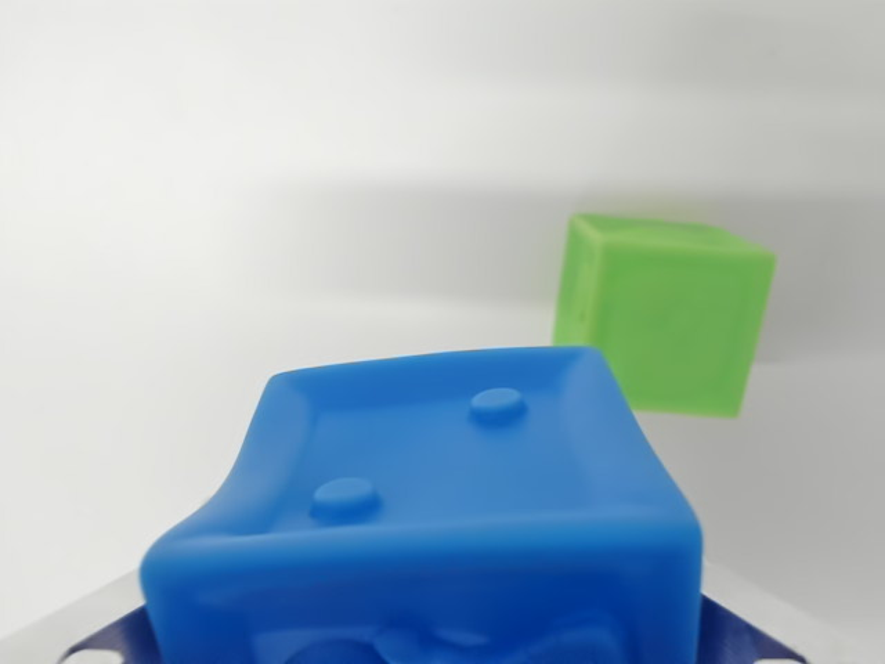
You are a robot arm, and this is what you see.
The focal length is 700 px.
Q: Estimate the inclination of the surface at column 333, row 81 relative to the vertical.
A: 90 deg
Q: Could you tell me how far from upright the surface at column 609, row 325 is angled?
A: 87 deg
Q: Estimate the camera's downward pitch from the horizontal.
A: 74 deg
